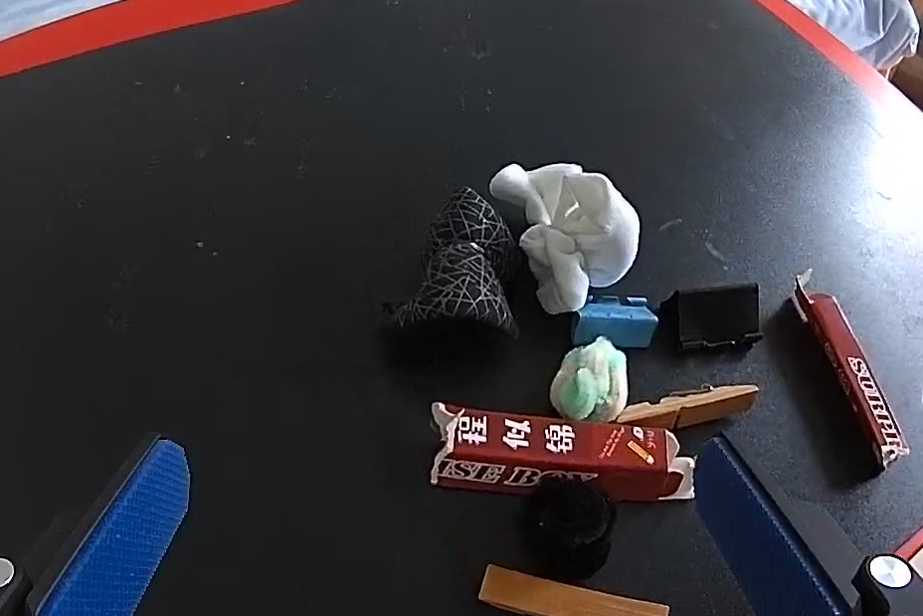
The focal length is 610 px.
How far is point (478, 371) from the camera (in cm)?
22.0
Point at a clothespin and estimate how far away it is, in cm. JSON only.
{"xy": [698, 403], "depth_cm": 19.9}
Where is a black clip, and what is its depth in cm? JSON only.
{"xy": [718, 316], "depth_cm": 22.6}
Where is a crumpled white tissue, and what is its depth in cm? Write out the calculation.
Location: (574, 237)
Edge pixels: (546, 165), (601, 288)
Size in pixels = sqrt((601 - 546)^2 + (288 - 165)^2) = 135 px
Actual size: about 5.3 cm
Depth = focal length * actual size / size in pixels = 610 * 5.3 / 135 = 23.9 cm
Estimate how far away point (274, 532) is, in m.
0.178
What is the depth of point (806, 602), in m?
0.063
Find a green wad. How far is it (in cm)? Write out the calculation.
Location: (591, 381)
Edge pixels: (553, 379), (627, 379)
Size in pixels = 627 - 553 = 74 px
Actual size: about 2.6 cm
Depth = focal length * actual size / size in pixels = 610 * 2.6 / 74 = 21.4 cm
